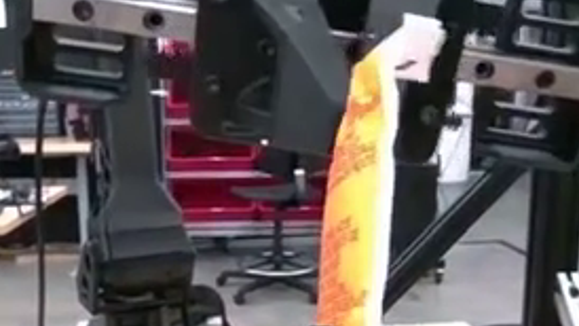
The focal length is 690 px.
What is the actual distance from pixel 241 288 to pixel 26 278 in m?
1.121

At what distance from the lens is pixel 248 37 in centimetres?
19.5

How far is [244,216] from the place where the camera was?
3.861 meters

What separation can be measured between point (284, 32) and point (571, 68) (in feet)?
0.349

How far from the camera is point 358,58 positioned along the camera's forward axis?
206 mm

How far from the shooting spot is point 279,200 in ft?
11.525

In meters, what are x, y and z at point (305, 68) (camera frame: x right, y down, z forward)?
(0.003, -0.021, 0.156)

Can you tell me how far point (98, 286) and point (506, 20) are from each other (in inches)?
15.78

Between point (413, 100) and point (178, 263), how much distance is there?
0.372m

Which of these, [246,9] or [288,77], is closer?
[288,77]

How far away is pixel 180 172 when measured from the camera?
3812mm

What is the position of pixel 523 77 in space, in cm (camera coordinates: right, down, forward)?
(7.4, -2.7, 22.2)

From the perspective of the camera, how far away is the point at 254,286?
3452mm

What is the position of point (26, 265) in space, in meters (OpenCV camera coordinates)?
(-1.448, 0.565, 3.711)

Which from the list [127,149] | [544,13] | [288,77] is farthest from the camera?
[127,149]

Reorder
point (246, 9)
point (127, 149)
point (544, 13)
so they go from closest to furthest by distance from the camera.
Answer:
point (246, 9)
point (544, 13)
point (127, 149)

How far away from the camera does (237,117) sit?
19.8 centimetres

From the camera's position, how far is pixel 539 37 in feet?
0.739

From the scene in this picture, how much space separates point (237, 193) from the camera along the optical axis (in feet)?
11.825

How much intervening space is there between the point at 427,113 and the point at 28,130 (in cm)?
361.2

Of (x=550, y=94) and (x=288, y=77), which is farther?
(x=550, y=94)

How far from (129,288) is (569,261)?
0.371 m
